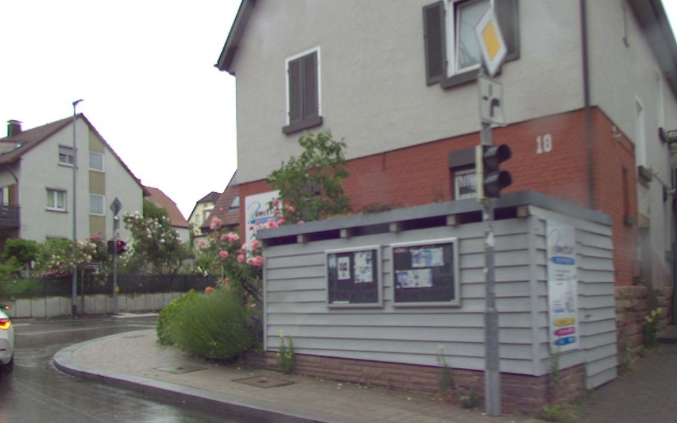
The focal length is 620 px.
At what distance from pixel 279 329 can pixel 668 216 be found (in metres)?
11.0

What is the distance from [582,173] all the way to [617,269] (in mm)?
1515

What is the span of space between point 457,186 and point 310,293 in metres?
3.74

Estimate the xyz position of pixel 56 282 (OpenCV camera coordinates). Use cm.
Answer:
(-1120, 277, 2451)

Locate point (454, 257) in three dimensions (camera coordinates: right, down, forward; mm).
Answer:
(1385, 537, 7349)

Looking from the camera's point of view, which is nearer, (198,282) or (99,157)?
(198,282)

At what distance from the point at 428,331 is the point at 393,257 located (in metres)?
1.02

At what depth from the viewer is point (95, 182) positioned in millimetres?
38770

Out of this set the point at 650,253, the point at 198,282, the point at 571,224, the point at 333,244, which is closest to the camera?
the point at 571,224

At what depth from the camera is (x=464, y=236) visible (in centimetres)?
725

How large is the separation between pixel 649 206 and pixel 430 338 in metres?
7.69

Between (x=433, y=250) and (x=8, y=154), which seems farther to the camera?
(x=8, y=154)

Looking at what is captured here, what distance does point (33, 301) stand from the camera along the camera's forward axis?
22923 mm

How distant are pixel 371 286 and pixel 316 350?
1376 mm

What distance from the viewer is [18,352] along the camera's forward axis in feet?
29.2

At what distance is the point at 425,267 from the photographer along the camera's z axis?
25.2ft

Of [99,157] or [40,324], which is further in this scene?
[99,157]

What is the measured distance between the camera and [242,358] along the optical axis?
9865mm

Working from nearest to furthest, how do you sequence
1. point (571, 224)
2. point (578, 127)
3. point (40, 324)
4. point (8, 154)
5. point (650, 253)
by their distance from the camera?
point (571, 224) < point (578, 127) < point (650, 253) < point (40, 324) < point (8, 154)

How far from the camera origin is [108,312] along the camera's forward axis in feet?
82.8

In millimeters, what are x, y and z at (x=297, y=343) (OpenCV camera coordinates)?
(-595, 1897, 9014)

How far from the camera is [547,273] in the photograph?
683 centimetres

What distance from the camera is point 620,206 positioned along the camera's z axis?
34.2 ft
